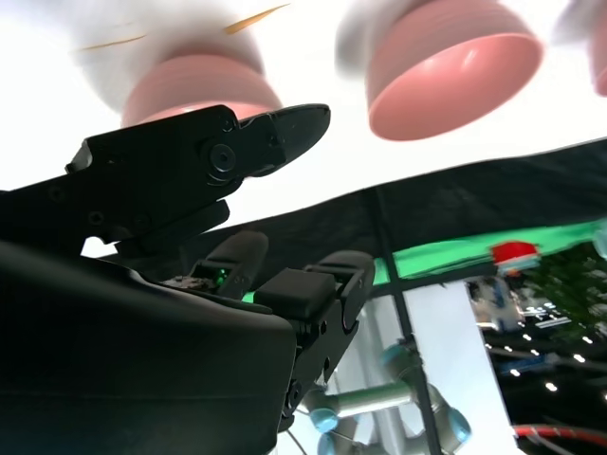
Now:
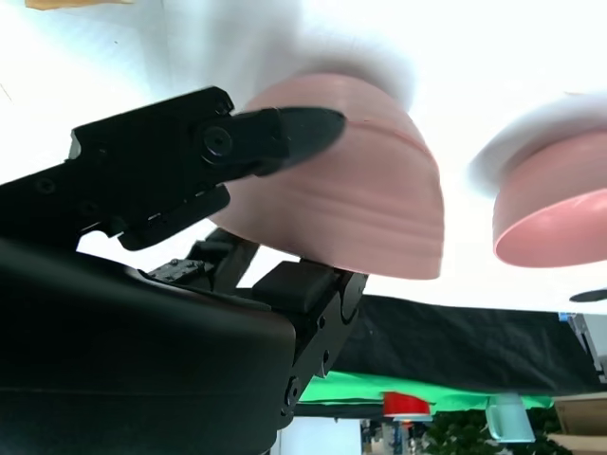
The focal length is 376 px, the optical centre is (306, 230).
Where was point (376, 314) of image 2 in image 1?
[467, 181]
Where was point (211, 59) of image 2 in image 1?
[341, 21]
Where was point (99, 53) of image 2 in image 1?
[261, 49]
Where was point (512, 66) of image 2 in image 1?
out of view
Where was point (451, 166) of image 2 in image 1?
[539, 29]
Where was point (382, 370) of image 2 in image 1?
[486, 228]
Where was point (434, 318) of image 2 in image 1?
[525, 168]
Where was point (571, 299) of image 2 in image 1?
out of view
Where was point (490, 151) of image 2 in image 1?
[577, 2]
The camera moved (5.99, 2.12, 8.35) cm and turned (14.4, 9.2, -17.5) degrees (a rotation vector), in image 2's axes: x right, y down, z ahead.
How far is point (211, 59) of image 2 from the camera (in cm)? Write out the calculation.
Same point in image 1: (341, 21)
Lens distortion: small
Without the rotation = (341, 21) rotated by (-14.4, -9.2, 17.5) degrees = (322, 141)
Shift in x = 322 - 211 = 111 px
Pixels from centre = 322 - 306 = 16 px
Depth = (focal length * move right - pixels from centre * move ahead) / shift = (376 * 5.99 - 16 * 8.35) / 111 = (2252.24 - 133.6) / 111 = 2118.64 / 111 = 19.1 cm
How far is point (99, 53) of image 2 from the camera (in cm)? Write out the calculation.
Same point in image 1: (261, 49)
Lens distortion: small
Without the rotation = (261, 49) rotated by (-14.4, -9.2, 17.5) degrees = (245, 138)
Shift in x = 245 - 99 = 146 px
Pixels from centre = 245 - 306 = -61 px
Depth = (focal length * move right - pixels from centre * move ahead) / shift = (376 * 5.99 - (-61) * 8.35) / 146 = (2252.24 - (-509.35)) / 146 = 2761.59 / 146 = 18.9 cm
